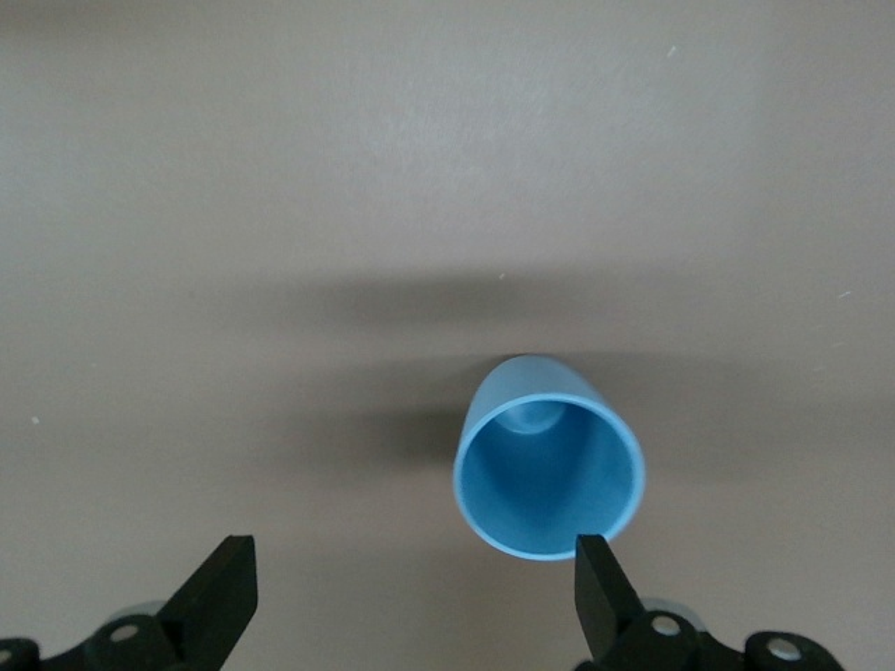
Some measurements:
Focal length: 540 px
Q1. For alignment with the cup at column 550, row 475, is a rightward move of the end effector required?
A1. Yes.

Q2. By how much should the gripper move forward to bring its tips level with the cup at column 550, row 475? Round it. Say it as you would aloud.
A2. Fourteen centimetres.

